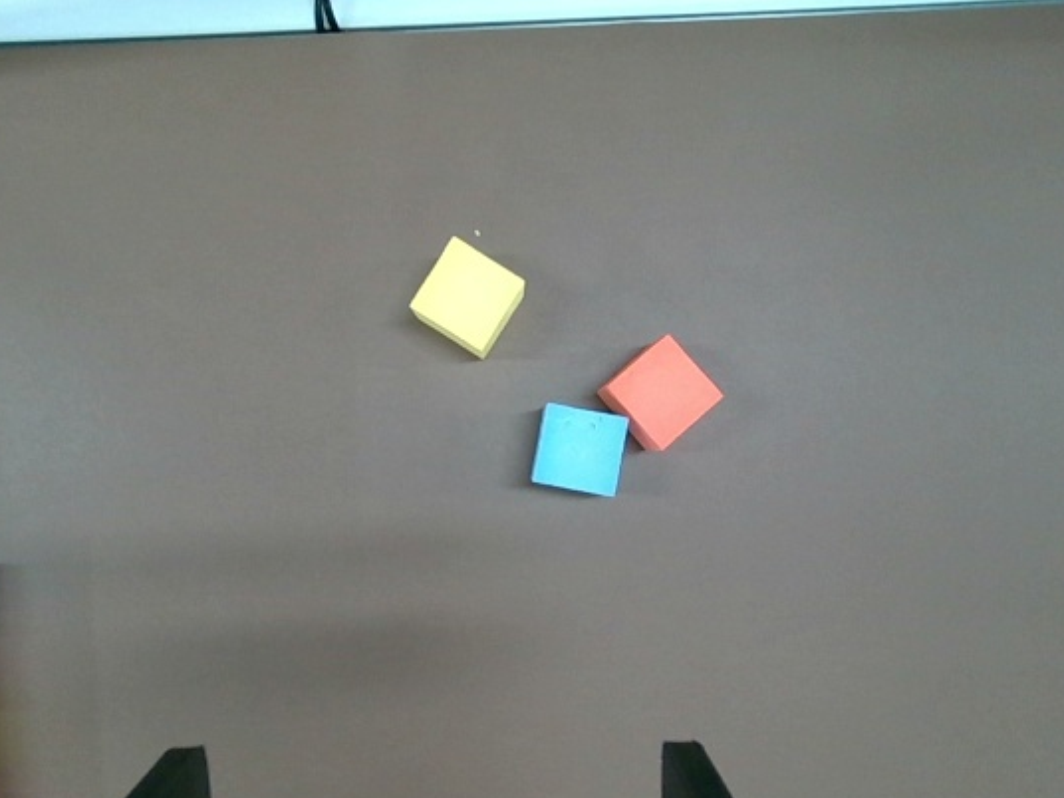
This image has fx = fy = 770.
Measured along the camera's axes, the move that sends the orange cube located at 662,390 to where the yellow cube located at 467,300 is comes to 0.140 m to the left, 0.064 m up and 0.001 m back.
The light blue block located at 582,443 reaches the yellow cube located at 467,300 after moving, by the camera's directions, 0.083 m to the left, 0.102 m up and 0.006 m back.
